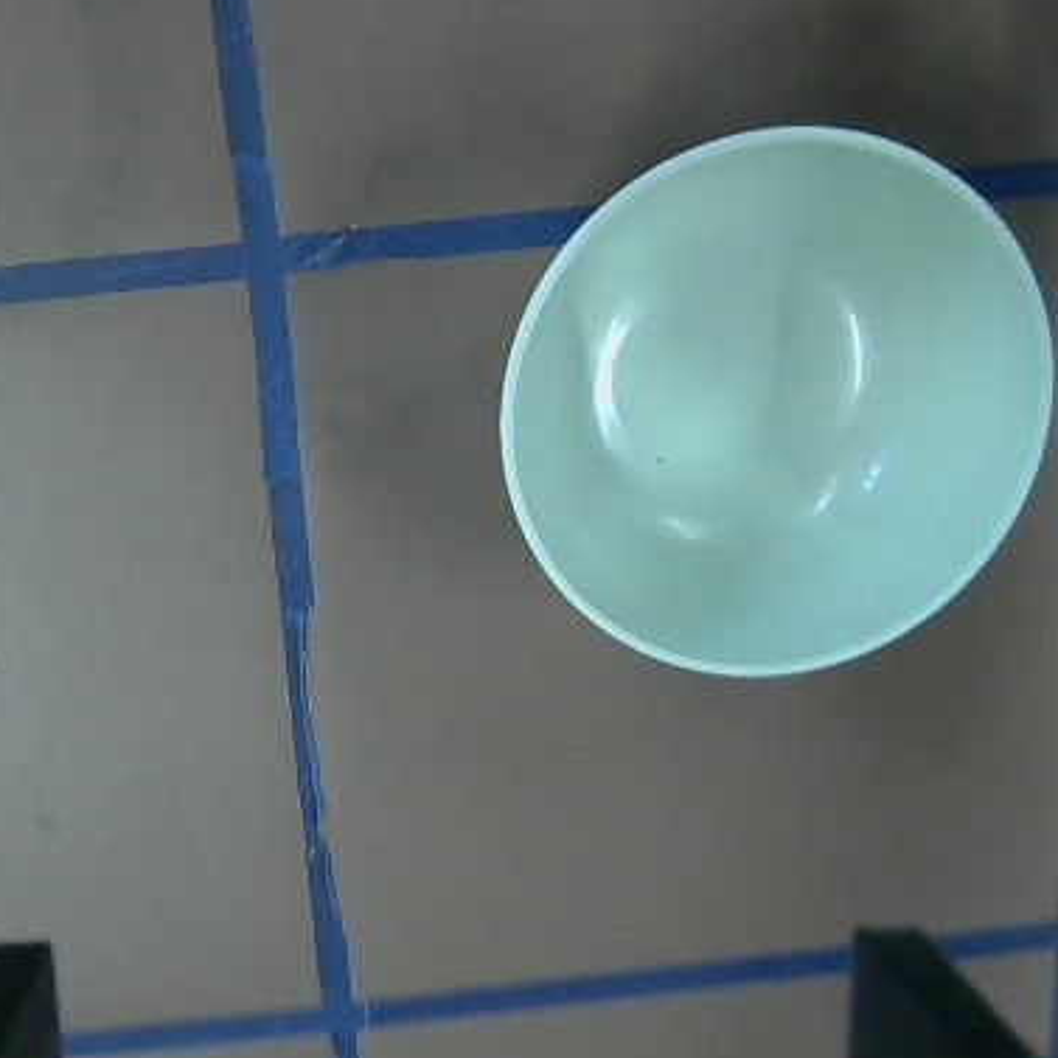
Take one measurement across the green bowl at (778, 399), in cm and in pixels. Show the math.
True size ~ 13.7 cm
Edges: (618, 641), (937, 163)
Size in pixels = sqrt((937 - 618)**2 + (641 - 163)**2) = 575 px
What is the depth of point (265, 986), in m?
0.417
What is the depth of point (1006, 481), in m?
0.327
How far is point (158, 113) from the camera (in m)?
0.346
